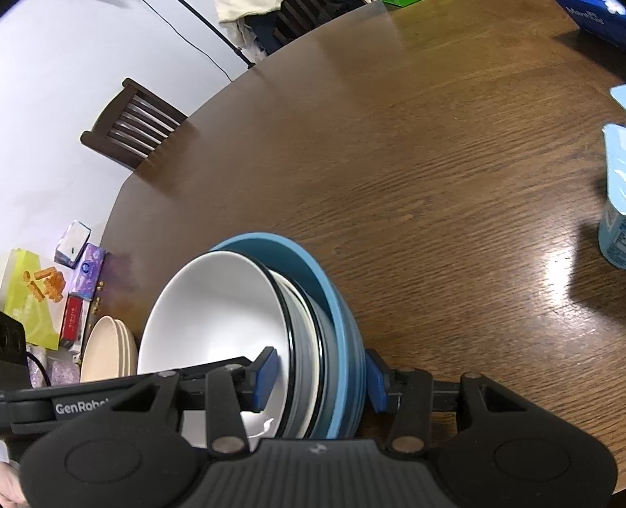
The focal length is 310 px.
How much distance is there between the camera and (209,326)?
165 mm

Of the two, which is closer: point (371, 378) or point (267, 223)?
point (371, 378)

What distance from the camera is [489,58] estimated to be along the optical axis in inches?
9.46

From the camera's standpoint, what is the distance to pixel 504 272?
162 mm

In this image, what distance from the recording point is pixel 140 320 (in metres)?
0.392

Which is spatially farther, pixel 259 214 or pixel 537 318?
pixel 259 214

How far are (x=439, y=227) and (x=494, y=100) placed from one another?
146 millimetres

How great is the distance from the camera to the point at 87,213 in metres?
0.747

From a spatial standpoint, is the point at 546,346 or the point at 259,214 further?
the point at 259,214

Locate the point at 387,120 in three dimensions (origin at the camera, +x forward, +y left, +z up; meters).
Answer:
(0.277, -0.073, 0.135)

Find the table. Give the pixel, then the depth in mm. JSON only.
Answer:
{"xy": [400, 172], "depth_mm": 240}

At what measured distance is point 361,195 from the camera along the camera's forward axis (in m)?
0.253

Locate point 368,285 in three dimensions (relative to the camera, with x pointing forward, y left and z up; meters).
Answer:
(0.213, -0.039, -0.022)

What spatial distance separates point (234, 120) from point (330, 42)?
222 mm

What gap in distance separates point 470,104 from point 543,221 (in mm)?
137

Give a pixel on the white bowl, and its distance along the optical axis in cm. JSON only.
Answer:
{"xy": [211, 311], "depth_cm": 16.3}

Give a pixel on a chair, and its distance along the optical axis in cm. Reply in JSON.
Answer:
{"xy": [129, 123], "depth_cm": 94.3}

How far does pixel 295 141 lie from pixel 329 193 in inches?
4.42

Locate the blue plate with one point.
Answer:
(339, 315)

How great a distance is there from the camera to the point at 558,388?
11.4 centimetres

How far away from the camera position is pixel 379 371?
0.350ft
